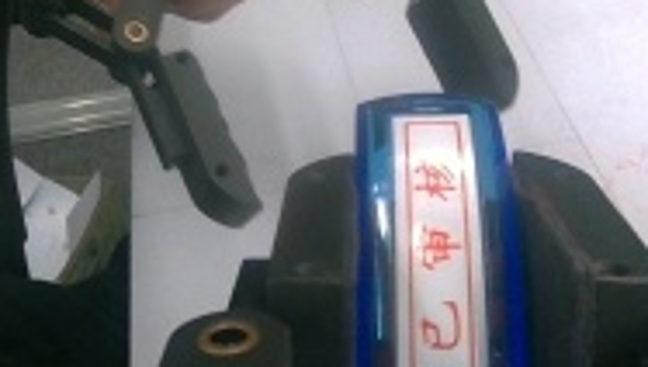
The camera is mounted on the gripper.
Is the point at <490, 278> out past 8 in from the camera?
No

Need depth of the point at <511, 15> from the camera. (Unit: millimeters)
About 398 mm

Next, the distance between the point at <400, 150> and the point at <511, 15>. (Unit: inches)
About 13.0 in

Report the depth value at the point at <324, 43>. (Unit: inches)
About 15.6 in

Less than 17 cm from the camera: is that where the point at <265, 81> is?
No

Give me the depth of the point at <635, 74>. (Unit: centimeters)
About 36.0 cm

